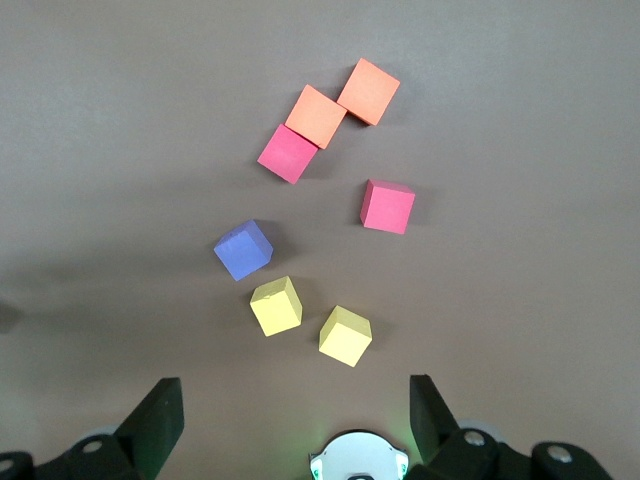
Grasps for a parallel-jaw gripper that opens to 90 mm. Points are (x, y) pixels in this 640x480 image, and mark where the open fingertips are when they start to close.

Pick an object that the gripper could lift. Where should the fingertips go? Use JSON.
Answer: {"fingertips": [[300, 84], [338, 140]]}

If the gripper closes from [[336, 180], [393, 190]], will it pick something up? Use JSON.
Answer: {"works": false, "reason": "finger_hits_object"}

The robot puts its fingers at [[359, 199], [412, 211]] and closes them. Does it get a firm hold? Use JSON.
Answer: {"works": true}

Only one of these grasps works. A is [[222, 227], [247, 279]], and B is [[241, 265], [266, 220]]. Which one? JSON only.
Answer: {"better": "A", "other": "finger_hits_object"}

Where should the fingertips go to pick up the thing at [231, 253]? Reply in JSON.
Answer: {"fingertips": [[229, 225], [259, 272]]}

